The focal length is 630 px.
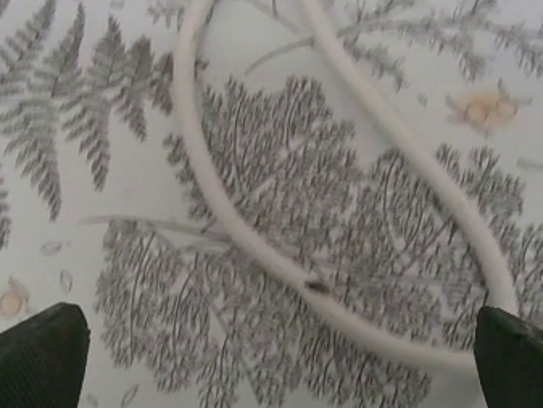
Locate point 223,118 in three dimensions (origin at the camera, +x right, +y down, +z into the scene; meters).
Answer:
(-0.016, -0.028, 0.209)

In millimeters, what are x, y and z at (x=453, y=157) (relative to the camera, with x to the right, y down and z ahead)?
(56, -14, 195)

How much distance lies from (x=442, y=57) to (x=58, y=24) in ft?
0.436

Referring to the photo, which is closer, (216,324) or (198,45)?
(216,324)

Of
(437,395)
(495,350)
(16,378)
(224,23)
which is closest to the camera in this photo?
(16,378)

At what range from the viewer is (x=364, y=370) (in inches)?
7.15

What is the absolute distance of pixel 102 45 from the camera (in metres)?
0.222

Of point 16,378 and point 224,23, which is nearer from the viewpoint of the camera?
point 16,378

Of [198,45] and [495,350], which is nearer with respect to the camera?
[495,350]

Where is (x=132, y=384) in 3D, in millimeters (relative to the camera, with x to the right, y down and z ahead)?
(-42, 55, 189)

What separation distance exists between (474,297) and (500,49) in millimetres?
80

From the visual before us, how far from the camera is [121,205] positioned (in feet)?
0.673

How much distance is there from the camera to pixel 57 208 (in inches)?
8.17

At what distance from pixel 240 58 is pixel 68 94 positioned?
0.061m

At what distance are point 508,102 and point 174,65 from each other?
4.29 inches

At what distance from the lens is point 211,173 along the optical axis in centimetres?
20.4

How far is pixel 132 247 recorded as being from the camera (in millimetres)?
201

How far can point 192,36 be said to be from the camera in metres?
0.217

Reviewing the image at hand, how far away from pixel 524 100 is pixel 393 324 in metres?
0.081

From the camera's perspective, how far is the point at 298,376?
7.22 inches

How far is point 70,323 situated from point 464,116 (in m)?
0.132

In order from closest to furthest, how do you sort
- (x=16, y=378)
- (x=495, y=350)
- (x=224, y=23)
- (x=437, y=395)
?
1. (x=16, y=378)
2. (x=495, y=350)
3. (x=437, y=395)
4. (x=224, y=23)

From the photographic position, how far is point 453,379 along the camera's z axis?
0.177 meters
